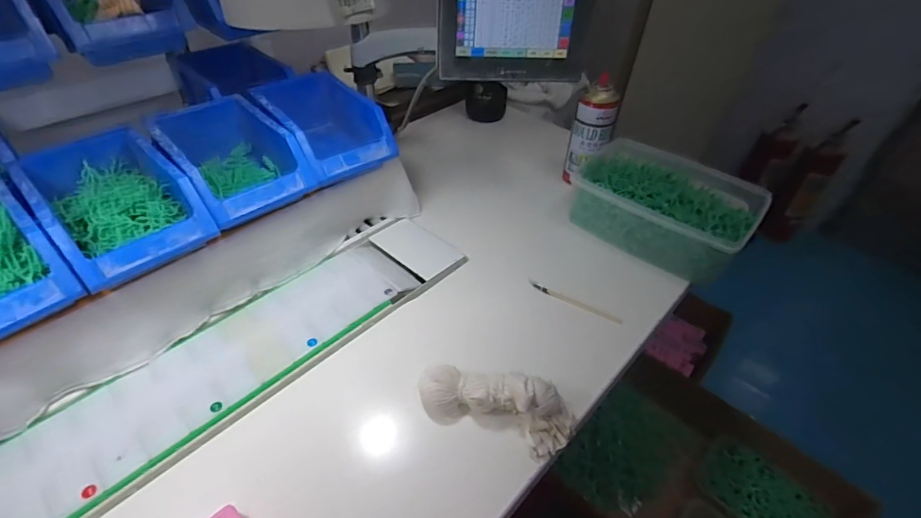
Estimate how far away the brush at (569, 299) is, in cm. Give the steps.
Opposite edges: (529, 282), (621, 323)
True size across the line of sight ≈ 13.4 cm
Size in pixels = sqrt((621 - 529)^2 + (323 - 282)^2) = 101 px
Focal length ≈ 460 px
Distance from the camera = focal length * true size / size in pixels = 460 * 13.4 / 101 = 61.0 cm
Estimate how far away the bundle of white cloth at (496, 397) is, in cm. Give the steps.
Opposite edges: (422, 374), (572, 432)
True size across the line of sight ≈ 16.6 cm
Size in pixels = sqrt((572 - 422)^2 + (432 - 374)^2) = 161 px
Distance from the camera = focal length * true size / size in pixels = 460 * 16.6 / 161 = 47.4 cm
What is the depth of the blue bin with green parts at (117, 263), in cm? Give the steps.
Opposite edges: (4, 159), (219, 234)
True size across the line of sight ≈ 23.8 cm
Size in pixels = sqrt((219 - 4)^2 + (234 - 159)^2) = 228 px
Distance from the camera = focal length * true size / size in pixels = 460 * 23.8 / 228 = 48.0 cm
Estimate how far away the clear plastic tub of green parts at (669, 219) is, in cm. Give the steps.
Opposite edges: (577, 170), (745, 245)
True size across the line of sight ≈ 28.4 cm
Size in pixels = sqrt((745 - 577)^2 + (245 - 170)^2) = 184 px
Distance from the camera = focal length * true size / size in pixels = 460 * 28.4 / 184 = 71.0 cm
